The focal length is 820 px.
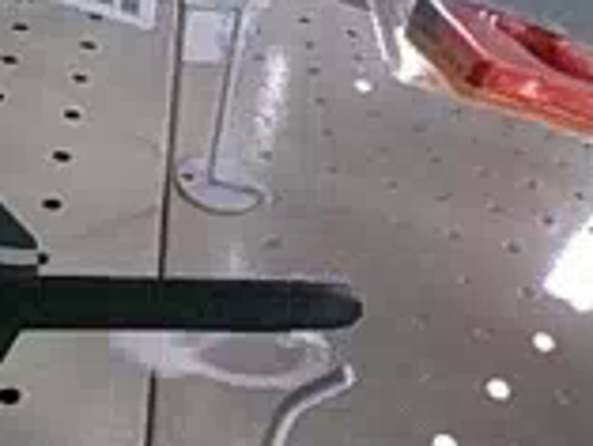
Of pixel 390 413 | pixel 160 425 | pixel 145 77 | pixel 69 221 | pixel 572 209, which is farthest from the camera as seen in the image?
pixel 572 209

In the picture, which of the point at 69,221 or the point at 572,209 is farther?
the point at 572,209

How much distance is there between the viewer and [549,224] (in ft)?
1.336

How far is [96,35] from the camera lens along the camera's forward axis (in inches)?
15.77

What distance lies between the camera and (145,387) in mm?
255

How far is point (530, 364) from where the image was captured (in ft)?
1.052

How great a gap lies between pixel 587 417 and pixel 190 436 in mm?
158

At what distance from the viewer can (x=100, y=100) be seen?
363 millimetres

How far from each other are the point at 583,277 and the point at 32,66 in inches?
10.47

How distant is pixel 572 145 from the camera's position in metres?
0.485

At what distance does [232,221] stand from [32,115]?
0.295 feet

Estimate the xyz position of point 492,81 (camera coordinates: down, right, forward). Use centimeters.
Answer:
(-4.9, 6.8, 28.3)

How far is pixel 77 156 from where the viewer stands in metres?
0.329

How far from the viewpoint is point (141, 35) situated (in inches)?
16.33

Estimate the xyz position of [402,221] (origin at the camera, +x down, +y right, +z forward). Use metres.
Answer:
(0.000, 0.048, 0.367)

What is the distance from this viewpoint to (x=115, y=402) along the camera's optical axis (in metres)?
0.247

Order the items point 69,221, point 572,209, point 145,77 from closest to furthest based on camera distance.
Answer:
point 69,221 → point 145,77 → point 572,209

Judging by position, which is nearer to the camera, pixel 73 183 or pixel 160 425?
pixel 160 425

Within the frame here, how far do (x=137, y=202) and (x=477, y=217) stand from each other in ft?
0.536

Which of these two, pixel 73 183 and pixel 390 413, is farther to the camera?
pixel 73 183

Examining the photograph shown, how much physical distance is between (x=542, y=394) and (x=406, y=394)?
0.201 ft

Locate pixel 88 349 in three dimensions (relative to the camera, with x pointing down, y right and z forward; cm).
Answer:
(4.0, -6.4, 25.9)

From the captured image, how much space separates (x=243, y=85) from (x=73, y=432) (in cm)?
22.0
